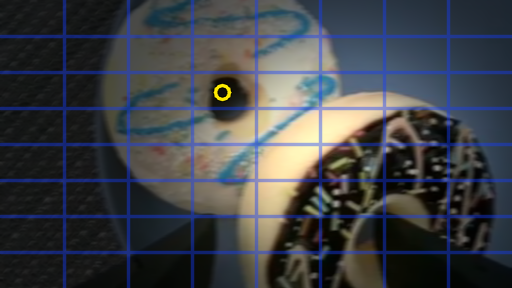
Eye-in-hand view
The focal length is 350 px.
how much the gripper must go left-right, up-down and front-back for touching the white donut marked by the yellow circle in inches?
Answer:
Left by 1.0 in, up by 1.5 in, forward by 1.1 in.
